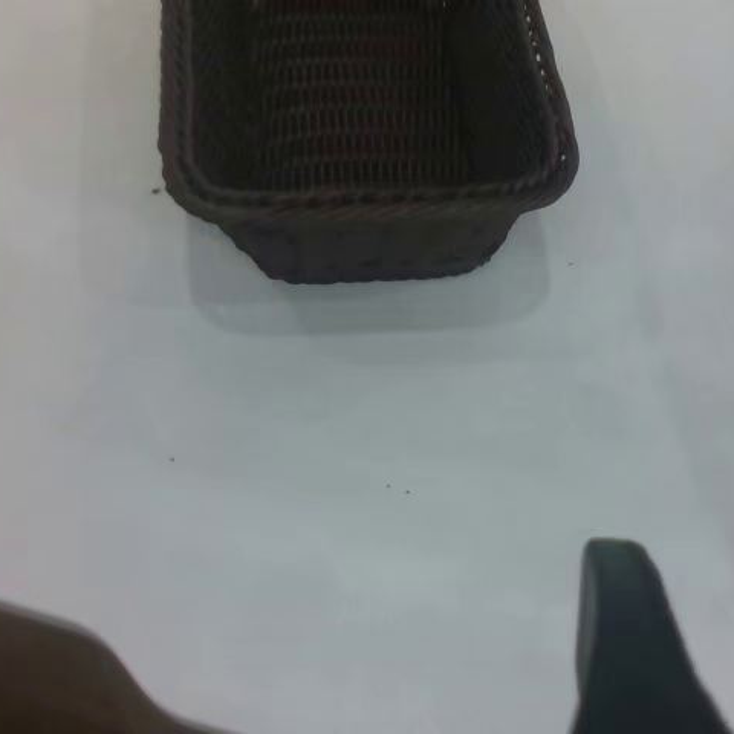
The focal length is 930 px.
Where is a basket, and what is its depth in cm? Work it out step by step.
Pixel: (373, 245)
Edges: (158, 142), (577, 142)
Span in the image = 577 − 158 = 419 px
Physical span ≈ 19.6 cm
Depth = focal length × physical span ÷ span in the image = 930 × 19.6 ÷ 419 = 43.5 cm
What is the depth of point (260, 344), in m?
0.505
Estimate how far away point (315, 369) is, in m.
0.499
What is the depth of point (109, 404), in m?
0.479
